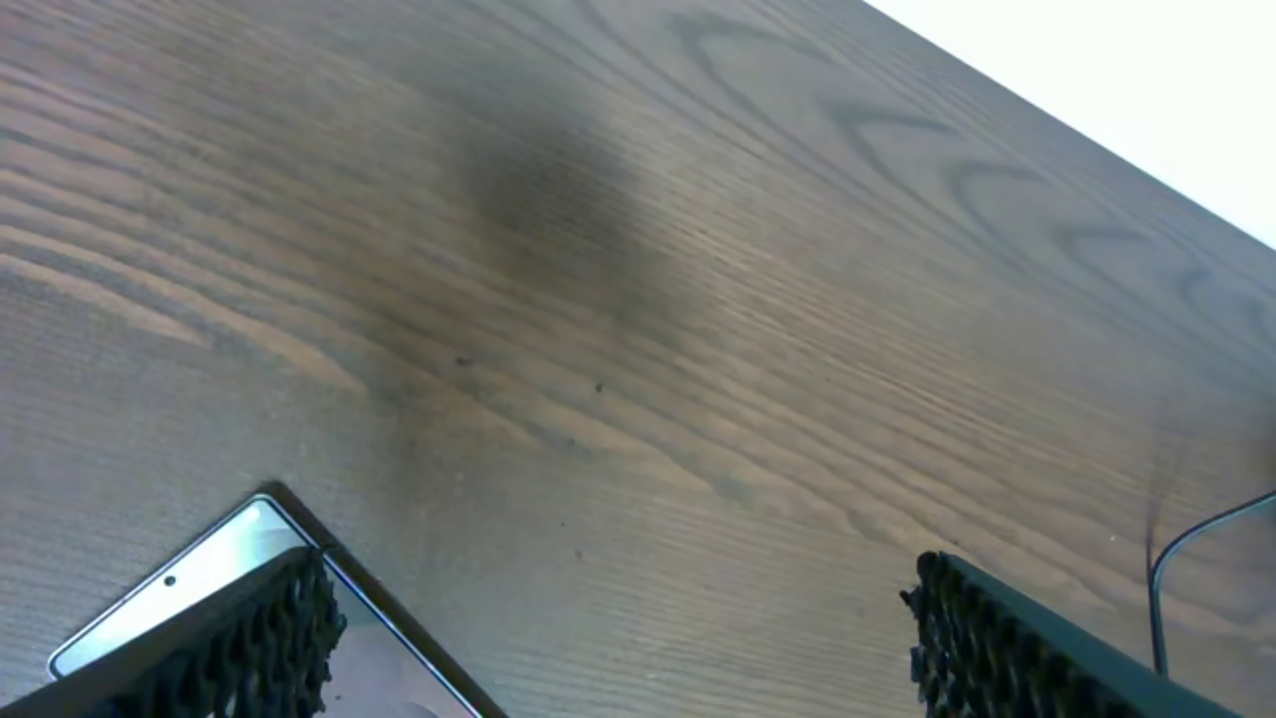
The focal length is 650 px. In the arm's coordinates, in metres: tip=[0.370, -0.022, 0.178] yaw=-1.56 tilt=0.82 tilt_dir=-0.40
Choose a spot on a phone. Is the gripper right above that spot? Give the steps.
Phone: at (395, 677)
Where the gripper would land: (456, 561)
Error right in the picture ≈ -0.019 m
Error up in the picture ≈ -0.042 m
Picture right, in the arm's axes = (cos(yaw), sin(yaw)) = (cos(-1.56), sin(-1.56)) = (0.011, -1.000)
Picture up, in the arm's axes = (-sin(yaw), cos(yaw)) = (1.000, 0.011)
Move = error right × picture right + error up × picture up = -0.019 × (0.011, -1.000) + (-0.042) × (1.000, 0.011) = (-0.042, 0.019) m
Target = tip + move = (0.370, -0.022) + (-0.042, 0.019) = (0.328, -0.003) m
Distance to move = √((-0.042)² + 0.019²) = 0.046 m
Lined up (within 0.02 m)? 0.046 ≥ 0.02, so no
